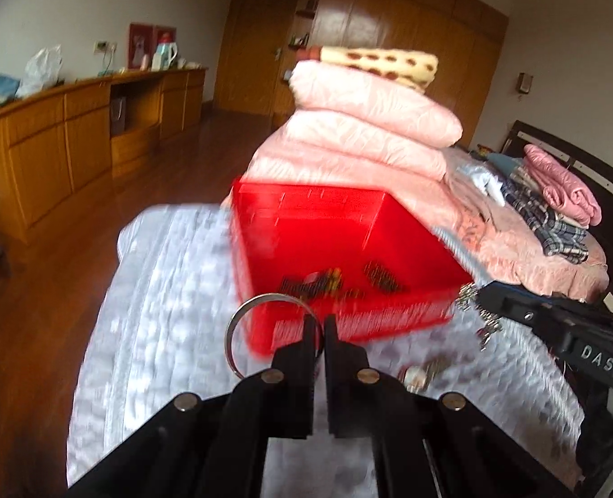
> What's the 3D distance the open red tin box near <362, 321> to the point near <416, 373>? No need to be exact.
Roughly 80 mm.
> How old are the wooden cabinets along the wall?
I can't tell the age of the cabinets from a photo.
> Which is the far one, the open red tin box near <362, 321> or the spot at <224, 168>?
The spot at <224, 168>, it's more distant.
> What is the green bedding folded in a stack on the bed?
The folded bedding stacked on the bed is mostly pink, not green.
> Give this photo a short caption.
Robot gripper working in a bedroom
